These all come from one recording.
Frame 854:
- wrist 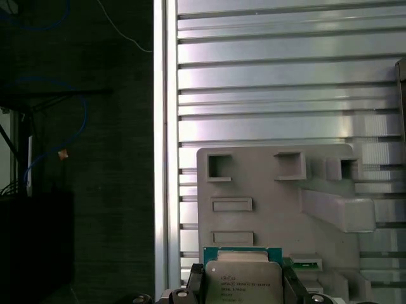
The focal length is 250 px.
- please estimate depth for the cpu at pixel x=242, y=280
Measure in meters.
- 0.123 m.
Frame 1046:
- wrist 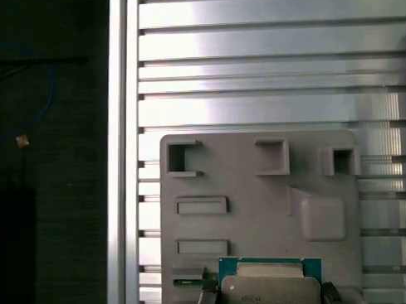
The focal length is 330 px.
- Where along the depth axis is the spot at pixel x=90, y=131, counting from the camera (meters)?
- About 1.285 m.
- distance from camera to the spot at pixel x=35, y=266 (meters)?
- That's 1.284 m.
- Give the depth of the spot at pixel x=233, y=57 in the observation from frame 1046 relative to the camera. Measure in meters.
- Roughly 0.379 m from the viewpoint.
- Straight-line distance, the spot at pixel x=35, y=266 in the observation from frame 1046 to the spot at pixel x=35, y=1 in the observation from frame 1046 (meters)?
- Approximately 1.047 m.
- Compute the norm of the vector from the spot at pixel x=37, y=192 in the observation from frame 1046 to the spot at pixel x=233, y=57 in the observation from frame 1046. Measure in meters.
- 1.172 m
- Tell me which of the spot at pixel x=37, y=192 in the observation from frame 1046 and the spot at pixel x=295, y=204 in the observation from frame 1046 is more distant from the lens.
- The spot at pixel x=37, y=192 in the observation from frame 1046 is the farther one.
